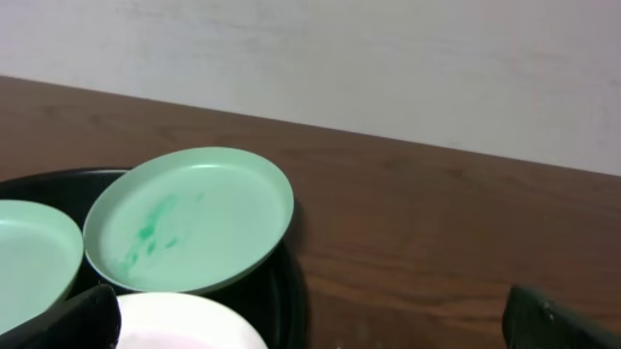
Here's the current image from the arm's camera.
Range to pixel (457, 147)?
It's 59.3 centimetres away.
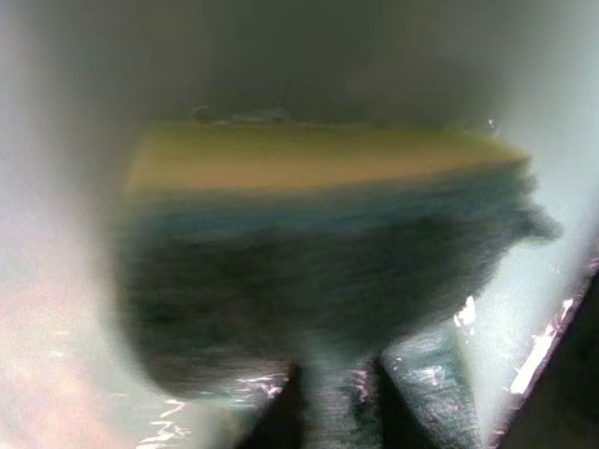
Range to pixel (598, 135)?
It's 7.8 centimetres away.
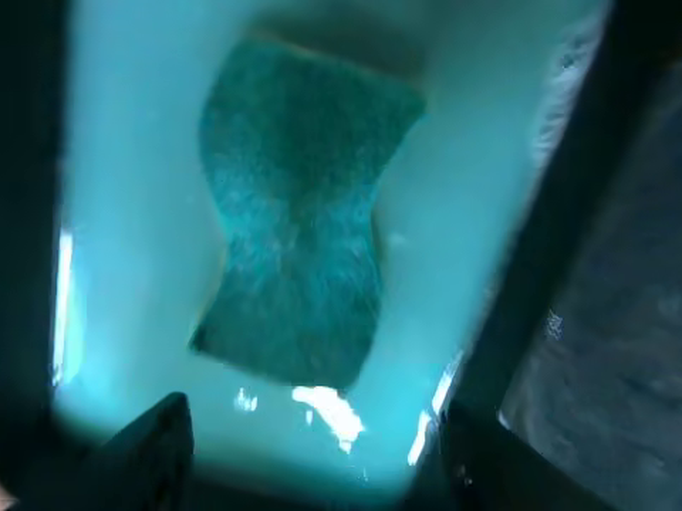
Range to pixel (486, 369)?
It's 19.7 centimetres away.
